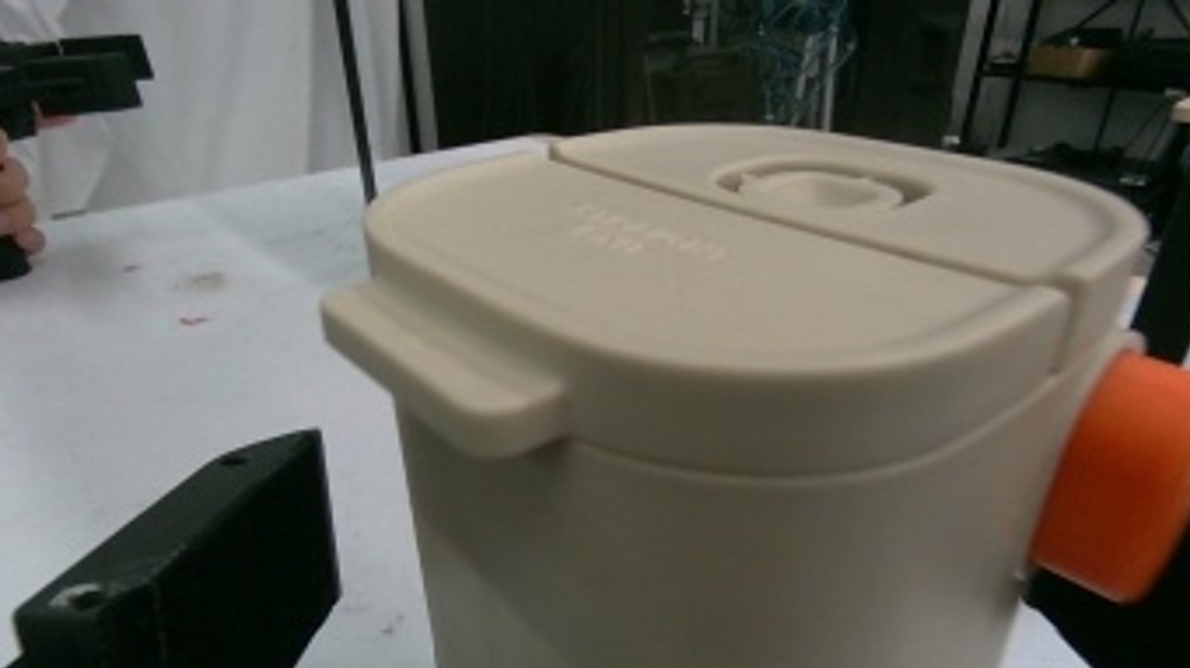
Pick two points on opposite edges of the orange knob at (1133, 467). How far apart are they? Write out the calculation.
True size ≈ 1.7 cm
Endpoints: (1084, 584), (1176, 368)
Size in pixels = √((1176 − 1084)² + (584 − 368)²) = 235 px
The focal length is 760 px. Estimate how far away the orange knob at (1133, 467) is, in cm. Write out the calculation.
Depth = focal length × true size ÷ size in pixels = 760 × 1.7 ÷ 235 = 5.5 cm
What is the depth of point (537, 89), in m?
2.050
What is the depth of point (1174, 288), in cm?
15.5
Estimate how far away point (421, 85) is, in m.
1.875
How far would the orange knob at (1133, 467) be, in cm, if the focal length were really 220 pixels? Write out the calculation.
Depth = focal length × true size ÷ size in pixels = 220 × 1.7 ÷ 235 = 1.6 cm
